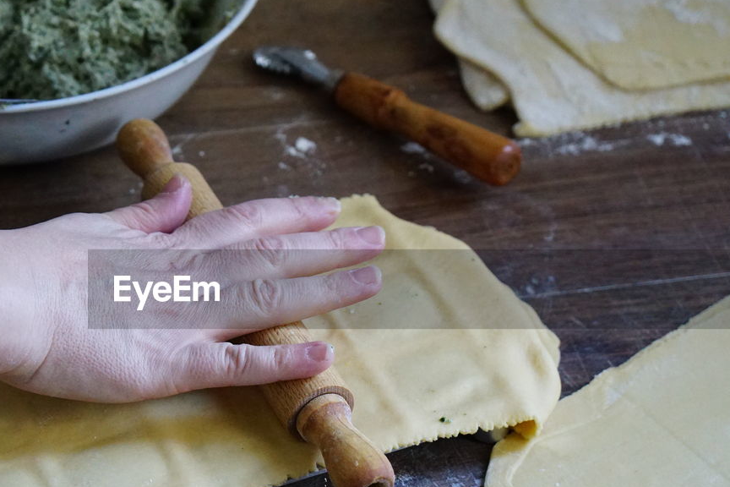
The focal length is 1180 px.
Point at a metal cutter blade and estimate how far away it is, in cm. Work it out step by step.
Location: (296, 65)
Endpoints: (254, 51), (339, 79)
Apparent span = √((339 - 254)² + (79 - 51)²) = 89 px
Actual span ≈ 5.5 cm
Depth = focal length × actual span / apparent span = 1180 × 5.5 / 89 = 72.9 cm
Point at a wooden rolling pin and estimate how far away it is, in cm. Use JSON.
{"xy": [285, 398], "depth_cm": 50.5}
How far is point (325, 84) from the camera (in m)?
0.718
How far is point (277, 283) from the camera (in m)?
0.526
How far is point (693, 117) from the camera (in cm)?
72.1
